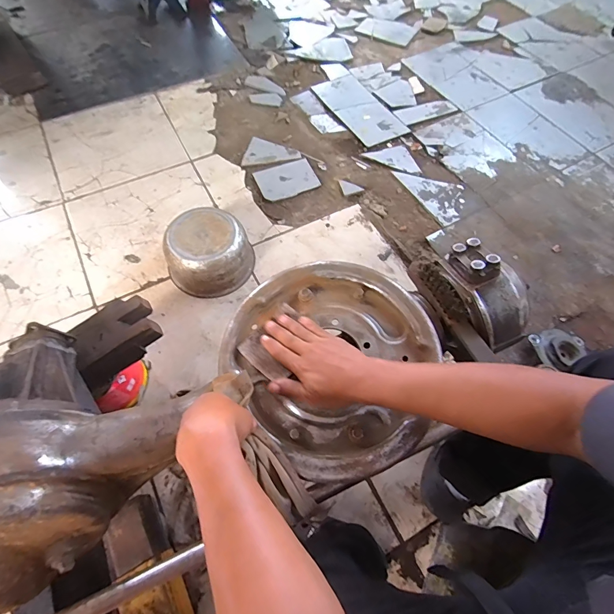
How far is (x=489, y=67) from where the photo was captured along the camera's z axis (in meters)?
1.43

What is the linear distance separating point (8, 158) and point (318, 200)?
3.278 feet

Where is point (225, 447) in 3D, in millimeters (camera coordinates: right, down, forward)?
(-73, 127, 314)

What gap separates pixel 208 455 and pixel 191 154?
3.591 ft

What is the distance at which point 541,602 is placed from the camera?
1.175ft

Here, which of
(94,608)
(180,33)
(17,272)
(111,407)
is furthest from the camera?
(180,33)

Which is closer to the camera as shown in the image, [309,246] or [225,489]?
[225,489]

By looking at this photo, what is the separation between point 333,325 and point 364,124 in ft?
3.34

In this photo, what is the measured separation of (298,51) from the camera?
1433 millimetres

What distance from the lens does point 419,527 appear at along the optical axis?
2.296ft

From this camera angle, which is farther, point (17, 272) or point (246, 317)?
point (17, 272)

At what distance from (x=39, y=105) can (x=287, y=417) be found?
57.80 inches

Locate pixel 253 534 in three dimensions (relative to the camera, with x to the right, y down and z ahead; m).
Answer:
(-0.043, 0.184, 0.282)

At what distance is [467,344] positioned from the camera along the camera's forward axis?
51.4 centimetres

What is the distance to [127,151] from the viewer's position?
113.5 cm

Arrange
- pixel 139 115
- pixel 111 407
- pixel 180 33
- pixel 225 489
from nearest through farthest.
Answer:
pixel 225 489 → pixel 111 407 → pixel 139 115 → pixel 180 33

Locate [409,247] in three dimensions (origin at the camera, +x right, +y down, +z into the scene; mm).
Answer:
(297, -172, 1009)

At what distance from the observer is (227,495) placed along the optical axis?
29.4cm

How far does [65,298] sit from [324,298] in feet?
2.48

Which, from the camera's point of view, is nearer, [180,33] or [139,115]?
[139,115]

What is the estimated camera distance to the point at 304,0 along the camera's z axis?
163.2 cm

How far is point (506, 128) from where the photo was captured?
1267 mm

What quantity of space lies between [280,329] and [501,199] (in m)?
0.96
